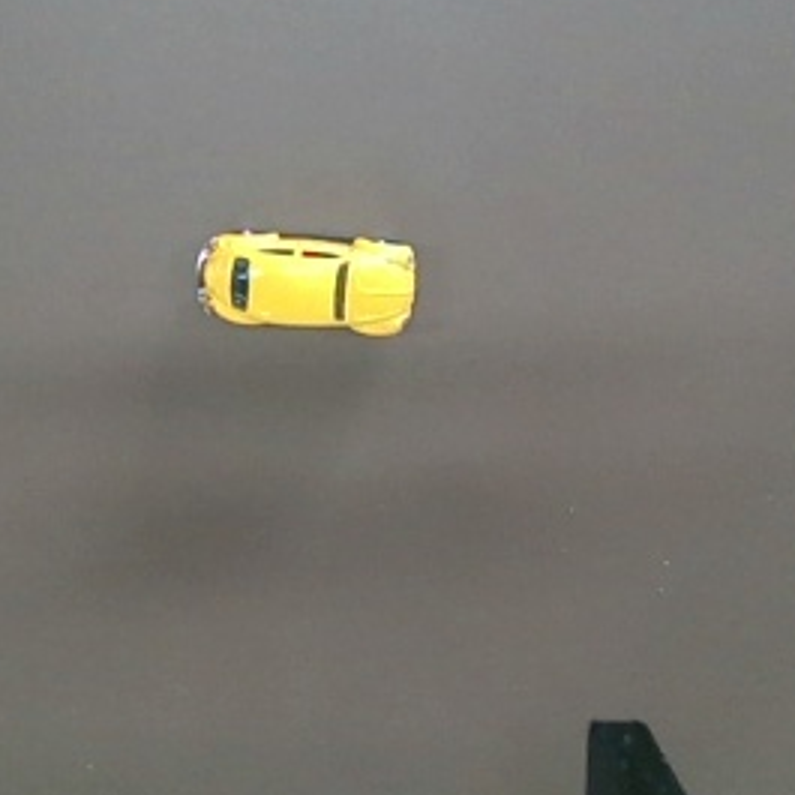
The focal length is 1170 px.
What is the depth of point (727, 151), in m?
0.587
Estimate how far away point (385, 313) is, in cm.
58.3
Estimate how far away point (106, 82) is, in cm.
58.3
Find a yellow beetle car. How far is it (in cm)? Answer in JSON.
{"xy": [262, 280], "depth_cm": 56.9}
